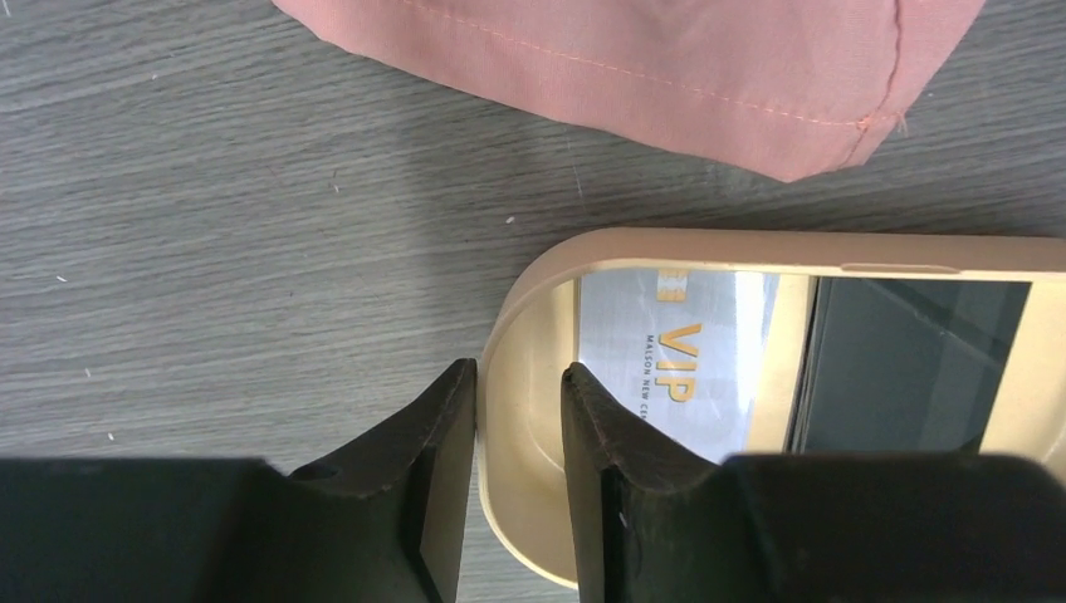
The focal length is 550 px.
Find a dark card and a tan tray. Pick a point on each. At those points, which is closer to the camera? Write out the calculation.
Dark card: pixel (905, 364), depth ≈ 16.2 cm
Tan tray: pixel (754, 245), depth ≈ 13.9 cm
Compare the depths: 13.9 < 16.2
Closer: tan tray
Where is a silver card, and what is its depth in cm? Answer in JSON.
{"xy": [679, 364], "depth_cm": 16.8}
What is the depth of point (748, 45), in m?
0.13
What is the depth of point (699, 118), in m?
0.14
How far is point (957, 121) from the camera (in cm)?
14.6
